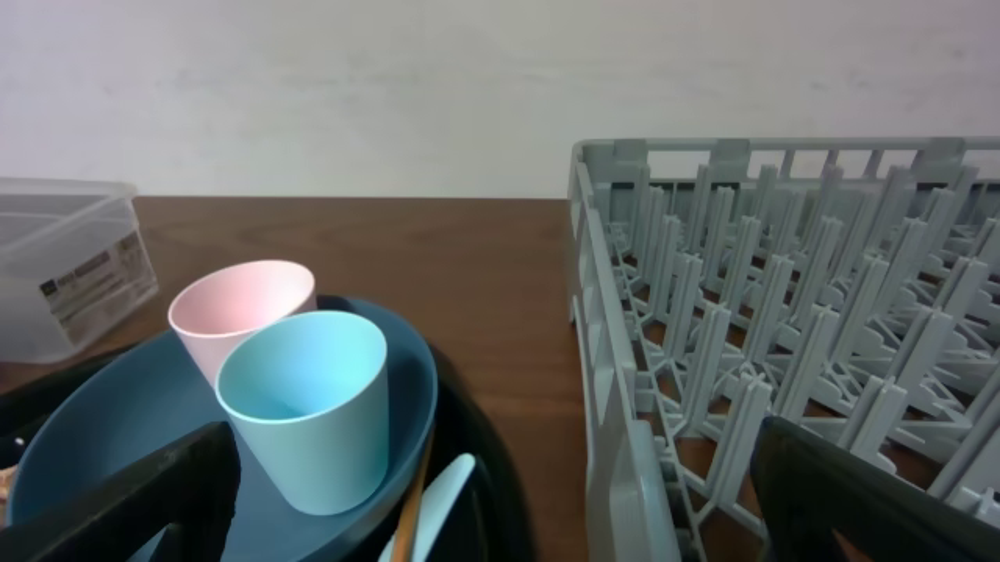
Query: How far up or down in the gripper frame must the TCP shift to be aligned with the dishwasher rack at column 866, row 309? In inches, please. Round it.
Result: 3 in down
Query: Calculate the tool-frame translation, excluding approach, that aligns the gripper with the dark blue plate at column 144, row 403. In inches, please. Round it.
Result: 8 in left, 5 in down
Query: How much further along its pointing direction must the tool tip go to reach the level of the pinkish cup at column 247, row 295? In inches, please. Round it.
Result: 8 in
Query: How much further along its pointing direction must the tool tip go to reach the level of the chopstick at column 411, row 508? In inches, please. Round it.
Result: 4 in
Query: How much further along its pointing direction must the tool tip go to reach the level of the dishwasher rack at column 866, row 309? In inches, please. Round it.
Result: 8 in
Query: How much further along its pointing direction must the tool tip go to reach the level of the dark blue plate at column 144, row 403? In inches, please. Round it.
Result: 6 in
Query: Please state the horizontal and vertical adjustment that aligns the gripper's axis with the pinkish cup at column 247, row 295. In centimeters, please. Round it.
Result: 15 cm left, 7 cm down
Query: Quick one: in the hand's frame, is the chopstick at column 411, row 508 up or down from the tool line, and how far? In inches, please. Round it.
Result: 5 in down
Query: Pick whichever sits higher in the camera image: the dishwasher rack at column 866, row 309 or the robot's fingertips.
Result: The dishwasher rack at column 866, row 309
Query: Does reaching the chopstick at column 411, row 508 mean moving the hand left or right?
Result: Left
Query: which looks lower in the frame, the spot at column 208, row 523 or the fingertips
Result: The spot at column 208, row 523
